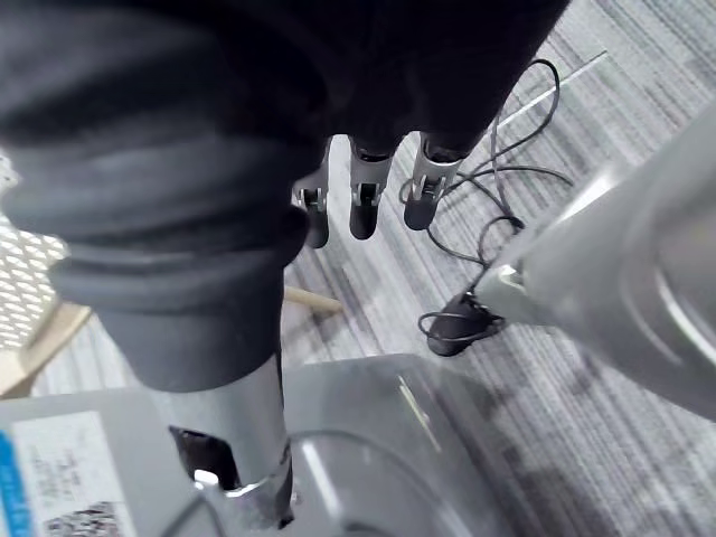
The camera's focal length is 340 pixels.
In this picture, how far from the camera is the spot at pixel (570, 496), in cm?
47.2 centimetres
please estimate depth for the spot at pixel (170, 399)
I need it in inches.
2.4 inches
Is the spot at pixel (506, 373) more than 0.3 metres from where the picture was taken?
yes
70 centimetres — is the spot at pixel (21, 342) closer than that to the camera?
yes
